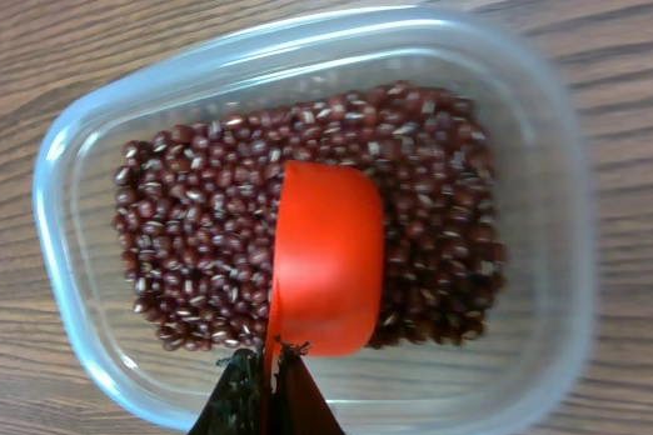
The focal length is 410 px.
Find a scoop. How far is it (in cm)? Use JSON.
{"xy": [328, 238], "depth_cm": 11.5}
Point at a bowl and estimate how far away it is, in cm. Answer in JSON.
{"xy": [414, 395], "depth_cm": 18.6}
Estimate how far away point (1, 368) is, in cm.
27.2
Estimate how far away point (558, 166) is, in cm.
14.9
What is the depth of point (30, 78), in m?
0.21
